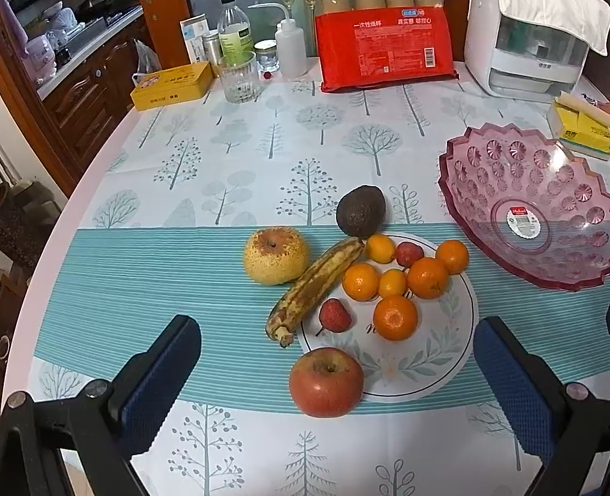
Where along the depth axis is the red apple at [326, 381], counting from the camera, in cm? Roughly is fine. 27
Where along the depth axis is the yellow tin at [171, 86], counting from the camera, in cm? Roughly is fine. 62
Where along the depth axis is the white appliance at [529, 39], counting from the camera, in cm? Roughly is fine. 43
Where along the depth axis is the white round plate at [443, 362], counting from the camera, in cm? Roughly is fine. 31
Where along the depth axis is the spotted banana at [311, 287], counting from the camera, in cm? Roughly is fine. 34
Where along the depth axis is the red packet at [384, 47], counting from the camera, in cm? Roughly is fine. 53
